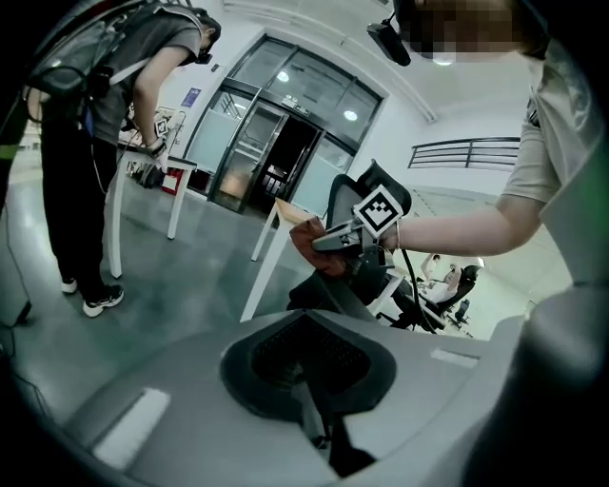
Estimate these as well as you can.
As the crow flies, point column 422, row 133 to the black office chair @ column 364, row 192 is 15 ft.
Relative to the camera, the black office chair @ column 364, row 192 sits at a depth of 2 ft.
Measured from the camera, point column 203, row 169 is 8 ft away.
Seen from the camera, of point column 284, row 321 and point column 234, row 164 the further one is point column 234, row 164.
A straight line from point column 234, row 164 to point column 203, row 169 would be 2 ft long.
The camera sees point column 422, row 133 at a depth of 9 ft.
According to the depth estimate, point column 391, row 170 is 10 ft from the camera.
